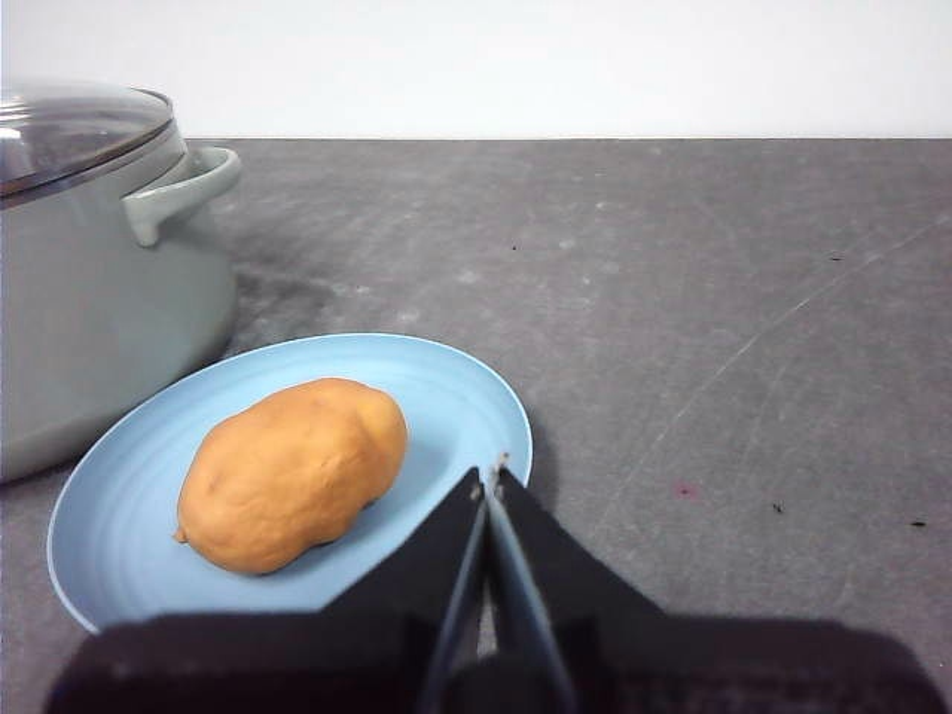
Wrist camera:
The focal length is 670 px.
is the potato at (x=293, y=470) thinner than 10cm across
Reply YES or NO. YES
